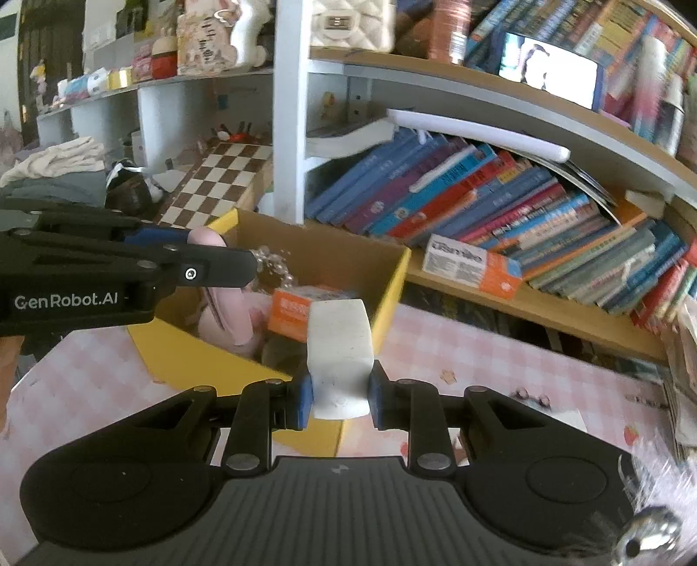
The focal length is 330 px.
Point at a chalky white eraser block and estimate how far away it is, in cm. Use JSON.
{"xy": [340, 341], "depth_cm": 13.3}
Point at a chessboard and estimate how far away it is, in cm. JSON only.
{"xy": [235, 173], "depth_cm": 48.3}
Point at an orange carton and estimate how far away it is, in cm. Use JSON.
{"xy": [465, 264], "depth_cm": 43.2}
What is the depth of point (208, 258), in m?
0.131
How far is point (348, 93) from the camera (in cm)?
57.8
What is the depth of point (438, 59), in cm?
30.2
